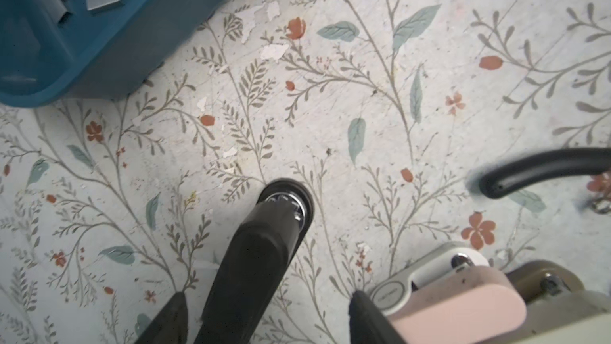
Operator: In a left-to-right scan of the image, is the pink-and-white stapler at (454, 308) met before or after the midpoint?
Robot: after
Operator: To centre the pink-and-white stapler at (454, 308) in the next shot, should the wrist yaw left or right?
Robot: right
